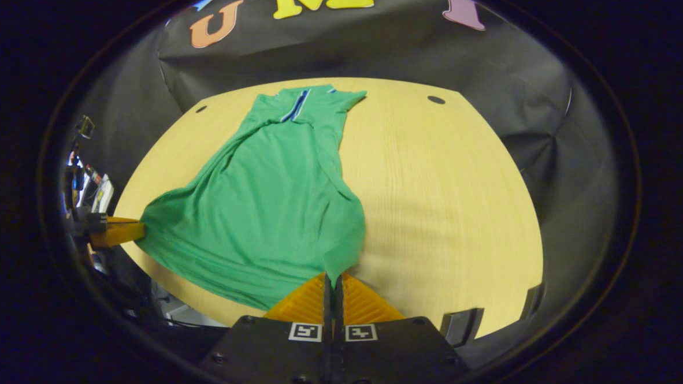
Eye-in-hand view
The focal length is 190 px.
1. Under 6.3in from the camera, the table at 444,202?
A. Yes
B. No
B
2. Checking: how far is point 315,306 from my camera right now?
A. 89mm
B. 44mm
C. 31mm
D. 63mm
A
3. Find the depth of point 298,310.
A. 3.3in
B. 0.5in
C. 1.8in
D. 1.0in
A
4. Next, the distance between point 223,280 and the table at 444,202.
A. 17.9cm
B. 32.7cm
B
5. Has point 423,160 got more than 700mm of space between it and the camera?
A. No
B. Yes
A
